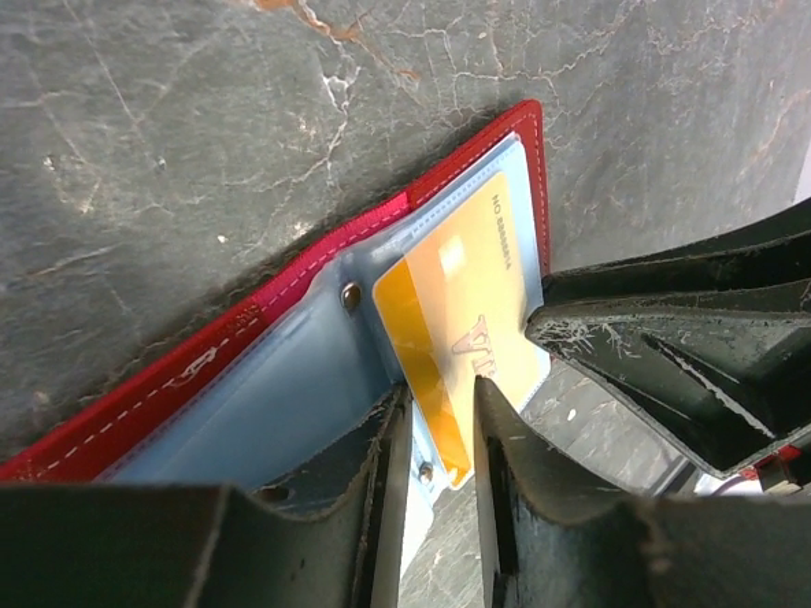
Is the dark-red cover located at 166,390 left or right of the robot hand?
=> left
At what distance from the camera does the yellow credit card located at 465,274 appear?
=> 5.7 in
How far to the left or right of where the gripper is pointing is the yellow credit card located at 465,274?
=> right: 0.3 in
